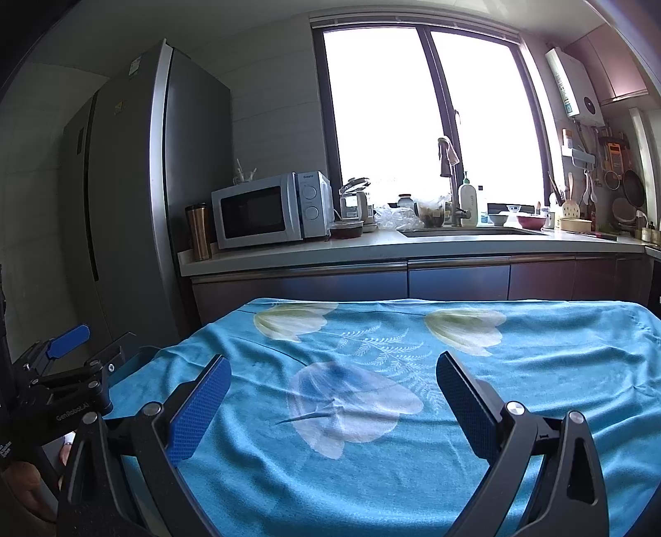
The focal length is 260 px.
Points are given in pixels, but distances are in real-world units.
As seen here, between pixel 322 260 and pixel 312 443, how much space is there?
566mm

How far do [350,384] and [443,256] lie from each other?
532 mm

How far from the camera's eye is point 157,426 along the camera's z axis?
5.3 centimetres

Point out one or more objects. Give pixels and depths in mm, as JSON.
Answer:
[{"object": "blue flowered cloth", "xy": [372, 372], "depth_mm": 276}]

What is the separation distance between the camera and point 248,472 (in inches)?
5.68

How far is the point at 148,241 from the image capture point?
0.687m

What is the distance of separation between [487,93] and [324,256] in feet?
4.867

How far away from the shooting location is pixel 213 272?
773 mm

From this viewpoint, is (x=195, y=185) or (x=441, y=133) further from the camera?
(x=441, y=133)

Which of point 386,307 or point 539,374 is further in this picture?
point 386,307

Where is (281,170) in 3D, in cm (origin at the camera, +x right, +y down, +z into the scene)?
(-25.0, -50.7, 122.3)

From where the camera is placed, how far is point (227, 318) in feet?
1.568

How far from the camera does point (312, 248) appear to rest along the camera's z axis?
746 millimetres

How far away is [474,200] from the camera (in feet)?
3.445

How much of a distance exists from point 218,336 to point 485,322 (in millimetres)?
428

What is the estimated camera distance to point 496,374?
8.89 inches

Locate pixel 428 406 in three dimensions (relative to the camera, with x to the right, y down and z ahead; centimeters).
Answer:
(9.5, 13.2, 20.6)

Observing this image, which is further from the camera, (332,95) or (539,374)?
(332,95)
